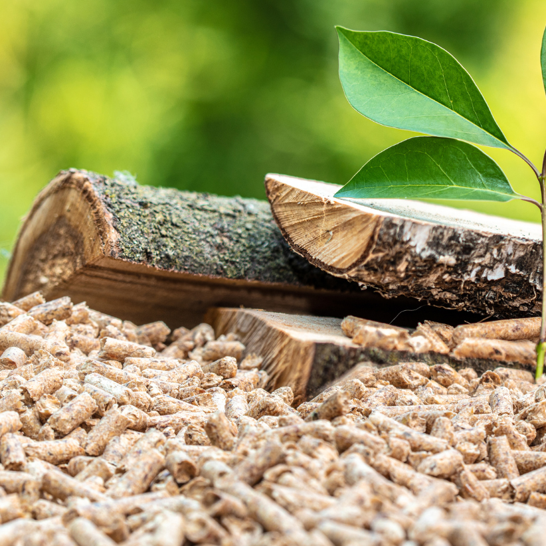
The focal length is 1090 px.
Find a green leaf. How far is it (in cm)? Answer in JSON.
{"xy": [428, 173], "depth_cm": 33.1}
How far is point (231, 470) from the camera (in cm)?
26.3
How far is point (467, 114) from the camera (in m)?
0.332
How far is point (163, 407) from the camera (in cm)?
30.4
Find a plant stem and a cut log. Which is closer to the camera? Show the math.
Plant stem: at (544, 262), depth ≈ 32.6 cm
Cut log: at (167, 255), depth ≈ 36.6 cm
Comparison: 32.6 < 36.6
Closer: plant stem
